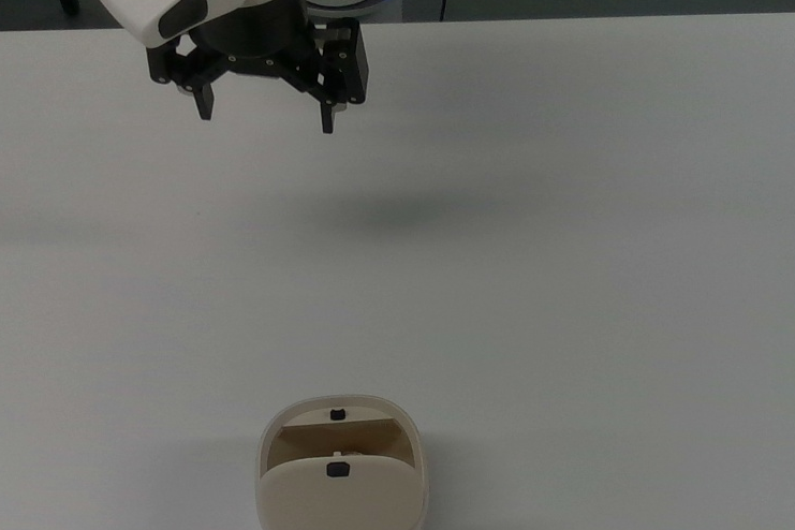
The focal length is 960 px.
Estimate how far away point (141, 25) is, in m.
0.526
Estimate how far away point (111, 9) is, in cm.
53.4
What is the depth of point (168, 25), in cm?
53.9
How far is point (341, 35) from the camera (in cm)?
63.4
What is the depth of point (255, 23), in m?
0.584
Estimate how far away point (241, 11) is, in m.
0.572
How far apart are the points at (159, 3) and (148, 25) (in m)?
0.013
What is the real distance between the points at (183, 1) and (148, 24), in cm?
2.3
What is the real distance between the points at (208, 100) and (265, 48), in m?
0.129
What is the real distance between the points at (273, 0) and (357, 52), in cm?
9.6
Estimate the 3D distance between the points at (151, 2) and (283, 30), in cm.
10.2
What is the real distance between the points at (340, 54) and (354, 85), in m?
0.036
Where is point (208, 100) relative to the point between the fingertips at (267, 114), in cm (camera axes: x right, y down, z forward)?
-4.3, -0.8, -1.0
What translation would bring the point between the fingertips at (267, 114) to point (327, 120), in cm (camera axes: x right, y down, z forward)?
4.8, 1.0, -1.7
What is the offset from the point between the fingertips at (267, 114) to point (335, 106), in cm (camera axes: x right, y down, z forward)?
5.4, 0.2, -2.8
